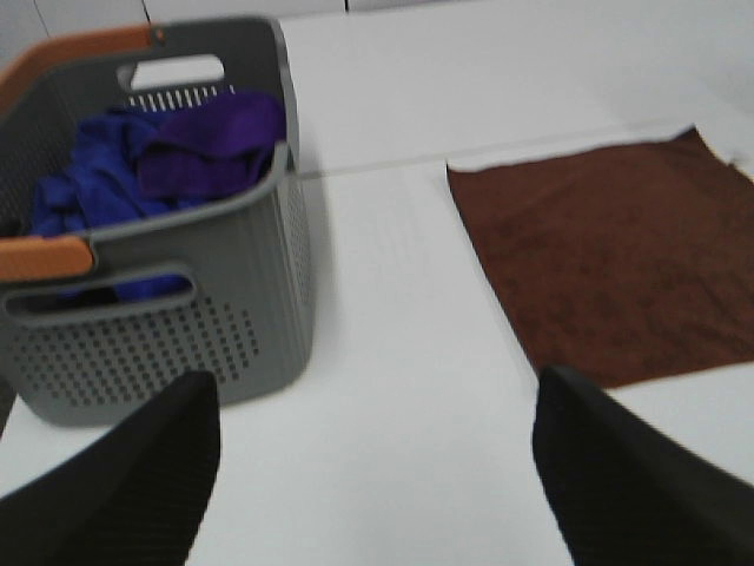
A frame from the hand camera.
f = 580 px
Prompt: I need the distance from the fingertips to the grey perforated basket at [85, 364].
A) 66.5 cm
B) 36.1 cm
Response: B

